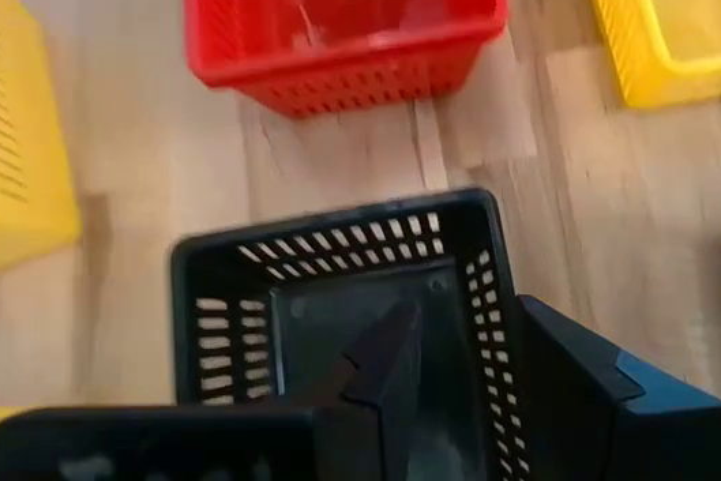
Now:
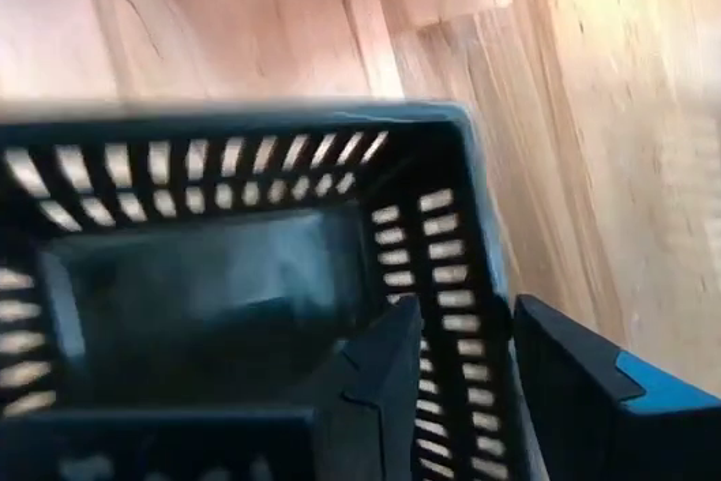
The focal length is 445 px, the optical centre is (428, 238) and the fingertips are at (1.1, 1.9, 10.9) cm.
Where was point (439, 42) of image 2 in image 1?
[481, 178]
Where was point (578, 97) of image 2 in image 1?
[584, 225]
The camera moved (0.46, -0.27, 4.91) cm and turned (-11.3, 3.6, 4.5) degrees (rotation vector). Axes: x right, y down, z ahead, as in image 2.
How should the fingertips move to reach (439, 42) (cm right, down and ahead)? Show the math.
In image 1: (481, 178)
Lens distortion: small
Corrected for the turn = (481, 178) rotated by (11.3, -3.6, -4.5) degrees = (446, 82)
Disparity in y = 82 - 42 = 40 px
Pixels from centre = 82 - 238 = -156 px
Depth = (focal length * move down - pixels from centre * move ahead) / disparity = (445 * (-0.27) - (-156) * 4.91) / 40 = (-120.15 - (-765.96)) / 40 = 645.81 / 40 = 16.1 cm
Right of the camera = (x - centre x) * depth / focal length = (439 - 428) * 16.1 / 445 = 0.4 cm
Down from the camera = (y - centre y) * depth / focal length = (42 - 238) * 16.1 / 445 = -7.1 cm
Offset = (right, down, depth) - fingertips = (0.4, -7.1, 16.1) - (1.1, 1.9, 10.9) = (-0.7, -9.0, 5.2) cm
Between the fingers? no
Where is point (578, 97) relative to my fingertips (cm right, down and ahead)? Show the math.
In image 1: (584, 225)
Lens distortion: small
Corrected for the turn = (584, 225) rotated by (11.3, -3.6, -4.5) degrees = (552, 125)
Disparity in y = 125 - 97 = 28 px
Pixels from centre = 125 - 238 = -113 px
Depth = (focal length * move down - pixels from centre * move ahead) / disparity = (445 * (-0.27) - (-113) * 4.91) / 28 = (-120.15 - (-554.83)) / 28 = 434.68 / 28 = 15.5 cm
Right of the camera = (x - centre x) * depth / focal length = (578 - 428) * 15.5 / 445 = 5.2 cm
Down from the camera = (y - centre y) * depth / focal length = (97 - 238) * 15.5 / 445 = -4.9 cm
Offset = (right, down, depth) - fingertips = (5.2, -4.9, 15.5) - (1.1, 1.9, 10.9) = (4.1, -6.8, 4.6) cm
Between the fingers? no
